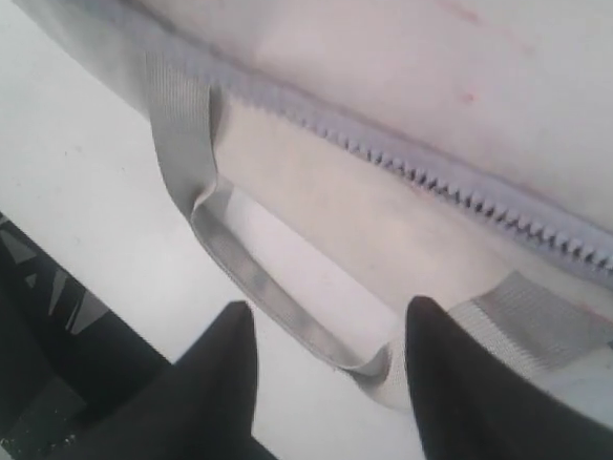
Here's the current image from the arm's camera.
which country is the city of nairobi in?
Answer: kenya
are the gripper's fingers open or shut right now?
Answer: they're open, with a gap between the two dark fingers.
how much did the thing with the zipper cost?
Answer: can't tell what it cost just from a photo.
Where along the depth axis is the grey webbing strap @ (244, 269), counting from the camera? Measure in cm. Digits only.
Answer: 30.5
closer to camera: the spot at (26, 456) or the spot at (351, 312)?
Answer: spot at (351, 312)
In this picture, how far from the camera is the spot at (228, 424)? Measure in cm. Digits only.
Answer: 9.5
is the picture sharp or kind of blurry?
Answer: a bit soft and blurry
